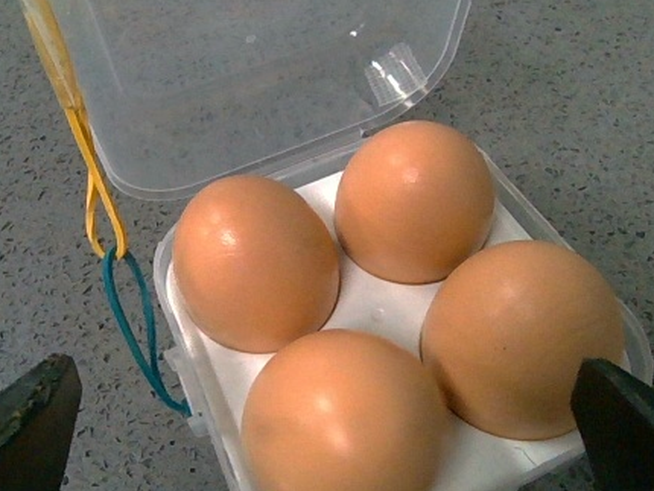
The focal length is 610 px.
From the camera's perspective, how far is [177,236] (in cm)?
14.5

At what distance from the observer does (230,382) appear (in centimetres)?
14.4

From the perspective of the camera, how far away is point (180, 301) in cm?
15.2

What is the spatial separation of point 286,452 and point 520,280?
5.9 cm

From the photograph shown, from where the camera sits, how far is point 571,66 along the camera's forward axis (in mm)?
267

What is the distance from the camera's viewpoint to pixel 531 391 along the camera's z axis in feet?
0.409

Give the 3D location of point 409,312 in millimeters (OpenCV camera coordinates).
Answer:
(21, 17, 157)

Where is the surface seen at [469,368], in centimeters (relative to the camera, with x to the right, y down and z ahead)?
(2.9, 2.6, 13.0)

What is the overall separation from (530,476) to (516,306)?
0.037 metres

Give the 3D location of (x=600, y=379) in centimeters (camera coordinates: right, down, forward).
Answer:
(4.2, 2.1, 9.9)

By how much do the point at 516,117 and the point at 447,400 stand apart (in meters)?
0.147

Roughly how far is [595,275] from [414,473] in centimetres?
5.6

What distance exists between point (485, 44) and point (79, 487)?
0.787 feet

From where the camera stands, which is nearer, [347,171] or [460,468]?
[460,468]

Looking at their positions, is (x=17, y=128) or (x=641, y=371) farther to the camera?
(x=17, y=128)

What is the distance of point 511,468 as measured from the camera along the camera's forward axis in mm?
131

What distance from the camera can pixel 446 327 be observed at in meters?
0.136

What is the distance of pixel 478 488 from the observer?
0.129 meters

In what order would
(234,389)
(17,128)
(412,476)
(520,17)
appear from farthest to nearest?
1. (520,17)
2. (17,128)
3. (234,389)
4. (412,476)

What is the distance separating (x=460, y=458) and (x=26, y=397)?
9.1cm

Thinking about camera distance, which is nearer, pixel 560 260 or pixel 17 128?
pixel 560 260

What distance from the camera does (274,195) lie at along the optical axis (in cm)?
14.5

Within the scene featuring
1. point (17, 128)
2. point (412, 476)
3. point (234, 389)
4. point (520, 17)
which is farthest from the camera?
point (520, 17)
